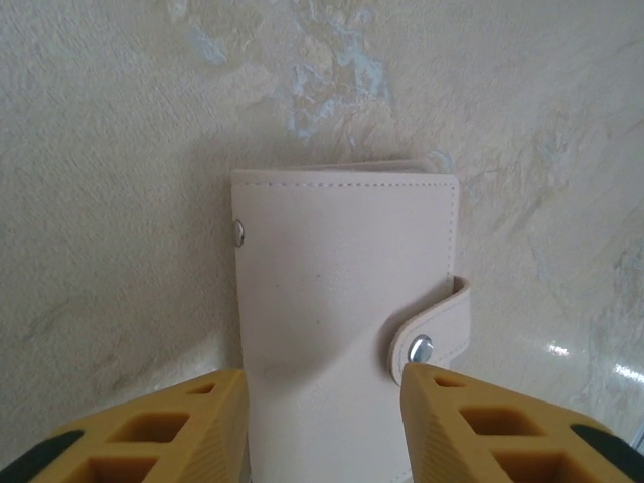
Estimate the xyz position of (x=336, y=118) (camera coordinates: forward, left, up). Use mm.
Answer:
(124, -6, 38)

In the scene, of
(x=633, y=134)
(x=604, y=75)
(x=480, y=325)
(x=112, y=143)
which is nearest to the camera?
(x=112, y=143)

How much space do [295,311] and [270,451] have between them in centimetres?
4.1

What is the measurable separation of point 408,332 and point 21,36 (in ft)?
0.387

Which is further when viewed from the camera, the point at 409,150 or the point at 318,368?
the point at 409,150

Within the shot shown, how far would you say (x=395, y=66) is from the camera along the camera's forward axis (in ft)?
0.438

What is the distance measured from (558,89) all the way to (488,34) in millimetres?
54

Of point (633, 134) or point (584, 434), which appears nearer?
point (584, 434)

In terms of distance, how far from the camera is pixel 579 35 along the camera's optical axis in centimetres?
18.6

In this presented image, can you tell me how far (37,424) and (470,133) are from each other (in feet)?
0.545

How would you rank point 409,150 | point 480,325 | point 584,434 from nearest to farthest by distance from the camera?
point 584,434 < point 409,150 < point 480,325

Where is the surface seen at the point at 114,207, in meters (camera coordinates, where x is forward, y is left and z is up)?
(0.095, 0.050, 0.008)

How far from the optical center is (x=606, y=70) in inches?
7.92

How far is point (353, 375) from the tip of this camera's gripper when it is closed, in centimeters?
1.9

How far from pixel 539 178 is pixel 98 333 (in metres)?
0.187

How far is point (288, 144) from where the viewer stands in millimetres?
117

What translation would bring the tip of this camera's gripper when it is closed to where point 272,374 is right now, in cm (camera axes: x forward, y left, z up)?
(0.9, 1.3, -0.1)

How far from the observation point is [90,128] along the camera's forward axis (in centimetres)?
9.1

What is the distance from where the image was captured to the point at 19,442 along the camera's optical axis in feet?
0.297

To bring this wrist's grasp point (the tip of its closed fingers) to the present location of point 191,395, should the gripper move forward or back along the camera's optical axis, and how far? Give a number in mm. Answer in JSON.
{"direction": "back", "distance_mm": 18}

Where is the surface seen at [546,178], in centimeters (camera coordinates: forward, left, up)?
(18.5, -10.9, 2.9)

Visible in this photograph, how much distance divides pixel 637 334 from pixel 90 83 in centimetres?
32.5

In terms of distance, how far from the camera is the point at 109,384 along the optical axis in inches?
3.89

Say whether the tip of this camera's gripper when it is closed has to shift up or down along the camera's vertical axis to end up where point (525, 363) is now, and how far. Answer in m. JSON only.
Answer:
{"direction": "down", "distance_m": 0.028}

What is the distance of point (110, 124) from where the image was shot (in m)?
0.093

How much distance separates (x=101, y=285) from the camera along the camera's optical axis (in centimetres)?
9.6

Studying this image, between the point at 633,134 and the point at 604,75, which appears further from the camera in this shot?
the point at 633,134
